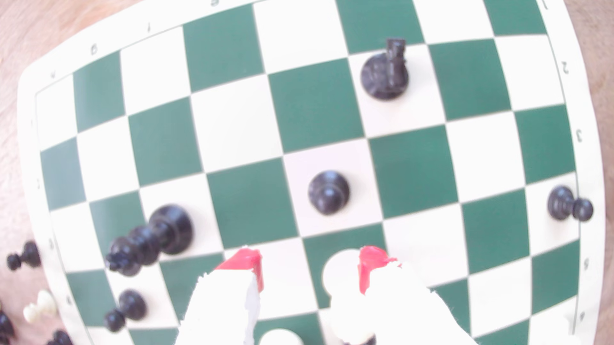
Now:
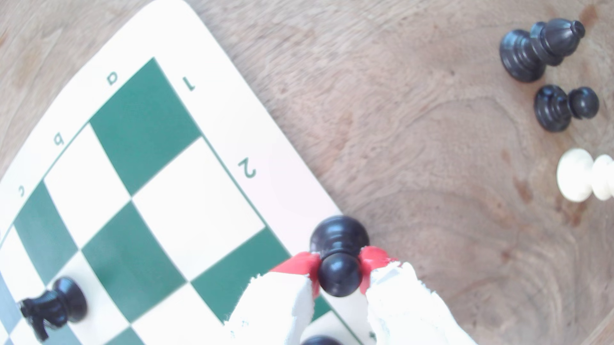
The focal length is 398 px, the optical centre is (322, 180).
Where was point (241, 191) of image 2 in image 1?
[559, 77]
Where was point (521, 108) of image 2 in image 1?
out of view
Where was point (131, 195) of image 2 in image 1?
[496, 36]
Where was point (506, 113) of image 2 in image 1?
out of view
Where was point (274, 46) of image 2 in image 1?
[583, 20]
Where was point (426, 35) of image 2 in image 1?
out of view
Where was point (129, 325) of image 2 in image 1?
[445, 123]
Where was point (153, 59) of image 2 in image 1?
out of view
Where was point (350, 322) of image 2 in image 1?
[579, 185]
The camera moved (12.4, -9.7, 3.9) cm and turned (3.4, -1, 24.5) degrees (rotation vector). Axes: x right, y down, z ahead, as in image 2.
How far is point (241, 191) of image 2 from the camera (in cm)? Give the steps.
Match in image 1: (559, 77)
Lens distortion: too large to triangulate
Depth: about 13.0 cm
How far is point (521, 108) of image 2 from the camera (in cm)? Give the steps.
Match in image 1: out of view, so can't triangulate
Depth: about 12.9 cm
